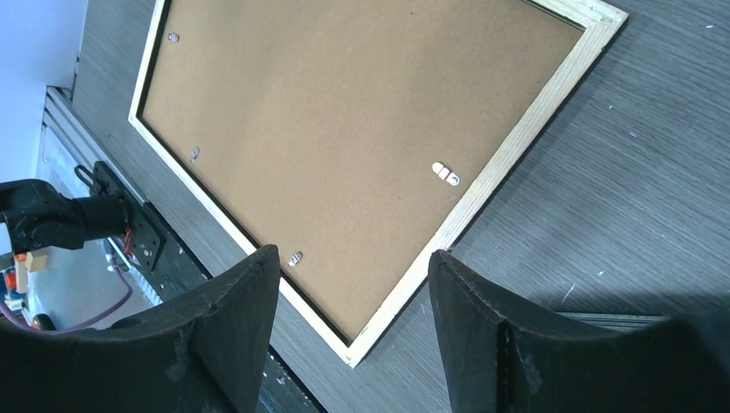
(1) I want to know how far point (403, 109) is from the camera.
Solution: 29.4cm
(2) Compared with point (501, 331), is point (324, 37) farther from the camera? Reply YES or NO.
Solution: YES
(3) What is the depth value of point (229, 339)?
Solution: 9.3cm
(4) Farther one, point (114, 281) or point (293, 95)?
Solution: point (114, 281)
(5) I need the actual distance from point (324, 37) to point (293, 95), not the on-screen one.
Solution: 5.9cm
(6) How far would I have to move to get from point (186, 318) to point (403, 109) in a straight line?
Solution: 25.0cm
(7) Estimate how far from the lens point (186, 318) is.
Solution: 7.7cm
